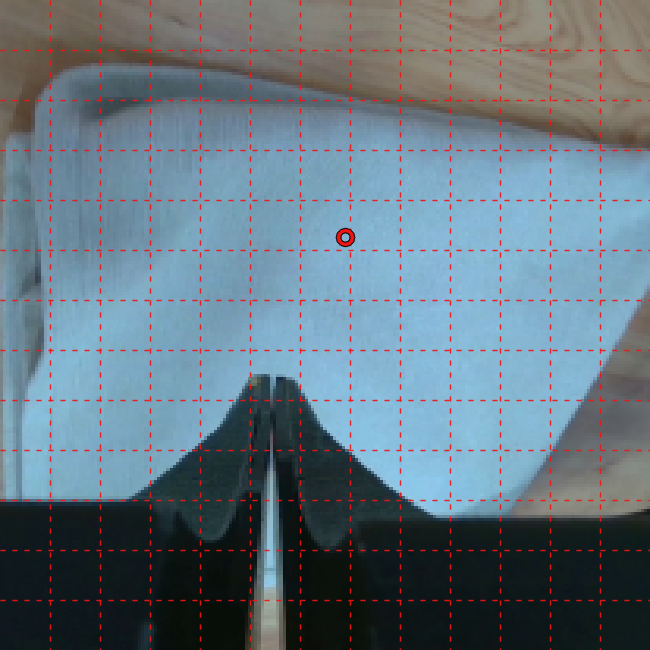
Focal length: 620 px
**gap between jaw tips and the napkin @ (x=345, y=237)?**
7.6 centimetres

